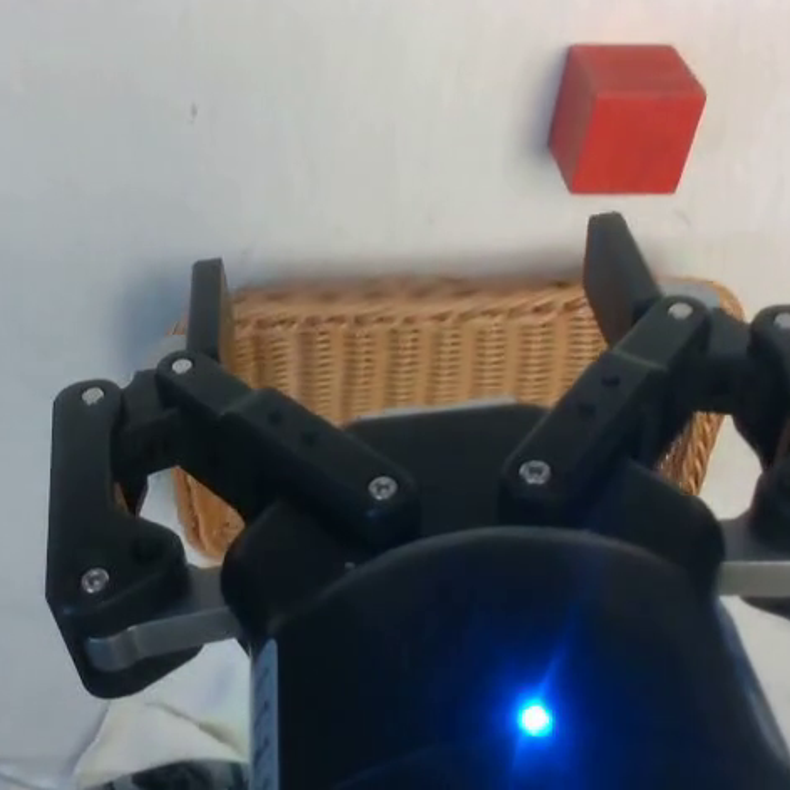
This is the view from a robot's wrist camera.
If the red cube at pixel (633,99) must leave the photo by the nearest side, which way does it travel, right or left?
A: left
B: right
B
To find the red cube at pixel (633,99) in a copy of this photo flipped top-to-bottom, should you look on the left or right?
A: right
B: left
A
